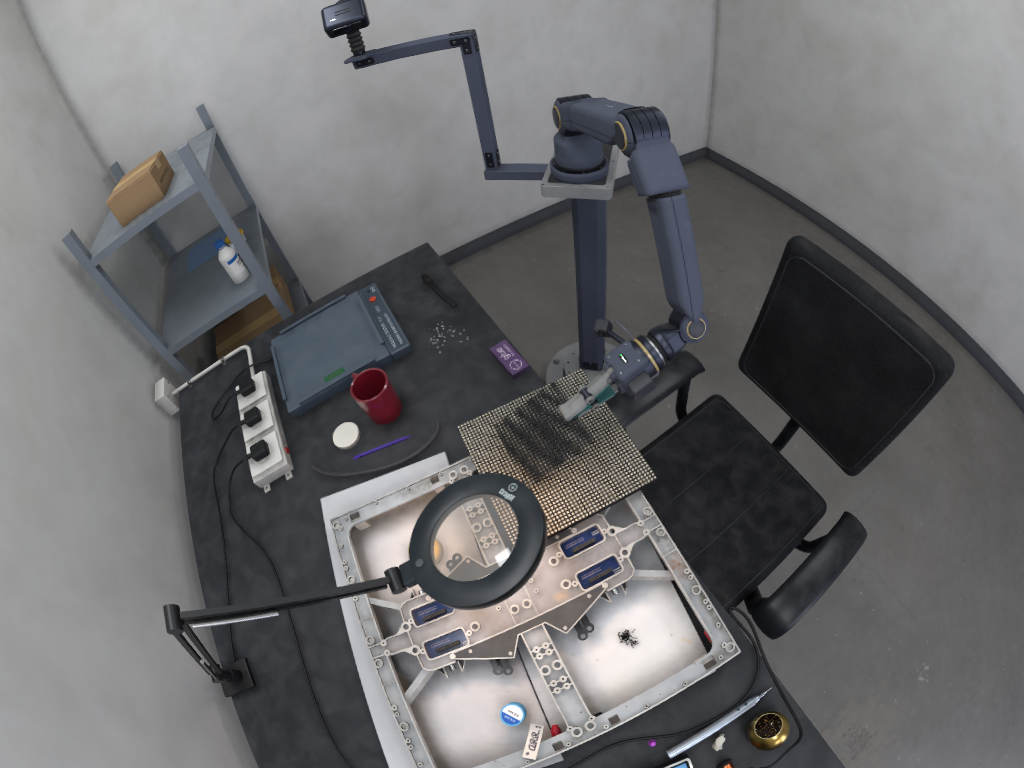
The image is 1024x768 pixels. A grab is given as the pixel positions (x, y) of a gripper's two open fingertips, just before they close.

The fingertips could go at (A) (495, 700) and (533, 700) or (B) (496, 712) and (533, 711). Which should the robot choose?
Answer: B

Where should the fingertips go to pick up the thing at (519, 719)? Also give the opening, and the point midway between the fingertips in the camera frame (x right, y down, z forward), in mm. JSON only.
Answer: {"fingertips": [[502, 700], [526, 725]], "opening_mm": 56, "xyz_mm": [4, 494, 559]}

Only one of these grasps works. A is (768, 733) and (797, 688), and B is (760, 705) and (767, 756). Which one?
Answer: B

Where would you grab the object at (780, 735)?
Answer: [[755, 754], [777, 705]]

